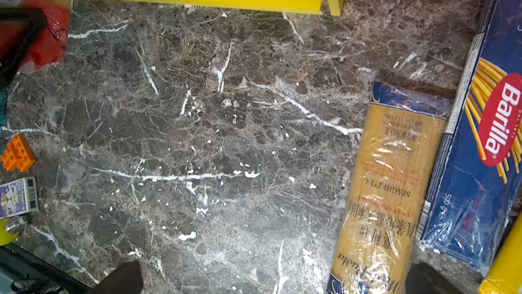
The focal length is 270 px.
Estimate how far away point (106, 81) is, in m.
0.464
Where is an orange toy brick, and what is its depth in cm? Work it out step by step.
Pixel: (17, 157)
Edge pixels: (9, 142), (23, 171)
Span in the image = √((23 - 9)² + (171 - 142)²) = 32 px
Physical span ≈ 6.1 cm
Depth = focal length × physical span / span in the image = 270 × 6.1 / 32 = 51.5 cm
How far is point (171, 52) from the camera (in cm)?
42.4
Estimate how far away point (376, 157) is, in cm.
29.5
